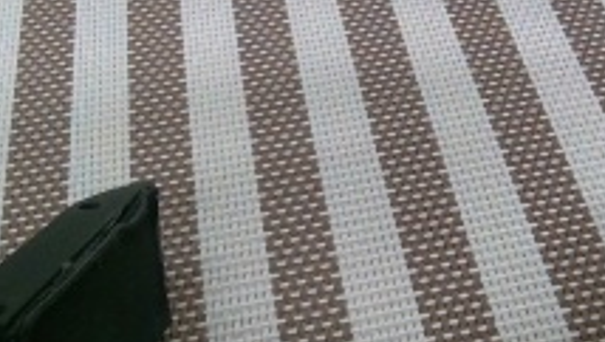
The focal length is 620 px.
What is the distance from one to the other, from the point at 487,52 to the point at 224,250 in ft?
0.218

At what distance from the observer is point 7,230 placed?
113 mm

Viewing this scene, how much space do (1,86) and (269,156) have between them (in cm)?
5.8

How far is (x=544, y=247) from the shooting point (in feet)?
0.330

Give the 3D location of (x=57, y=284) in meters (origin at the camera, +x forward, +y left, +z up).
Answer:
(0.068, 0.026, -0.012)

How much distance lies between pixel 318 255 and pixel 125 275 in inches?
1.38

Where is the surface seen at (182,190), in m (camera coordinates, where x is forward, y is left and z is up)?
(0.113, 0.021, -0.004)

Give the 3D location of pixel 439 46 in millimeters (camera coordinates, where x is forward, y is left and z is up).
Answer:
(126, -29, 26)

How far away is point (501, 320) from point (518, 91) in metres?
0.047

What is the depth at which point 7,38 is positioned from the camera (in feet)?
0.450

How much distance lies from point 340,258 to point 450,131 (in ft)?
0.109

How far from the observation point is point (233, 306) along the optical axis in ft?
0.331

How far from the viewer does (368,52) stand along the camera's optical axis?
0.127 meters

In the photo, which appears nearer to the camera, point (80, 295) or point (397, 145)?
point (80, 295)

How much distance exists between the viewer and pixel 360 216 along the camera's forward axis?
0.351 feet

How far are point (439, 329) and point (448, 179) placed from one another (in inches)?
1.09

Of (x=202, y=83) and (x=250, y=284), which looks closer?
(x=250, y=284)

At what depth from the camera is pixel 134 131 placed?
4.78 inches

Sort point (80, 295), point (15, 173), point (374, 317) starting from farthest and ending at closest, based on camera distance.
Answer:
point (15, 173), point (374, 317), point (80, 295)

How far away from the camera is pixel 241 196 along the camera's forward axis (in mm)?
112

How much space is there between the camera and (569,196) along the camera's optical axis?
10.5 cm

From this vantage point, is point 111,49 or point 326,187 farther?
point 111,49

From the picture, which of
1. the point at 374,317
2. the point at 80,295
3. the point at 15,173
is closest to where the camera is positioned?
the point at 80,295
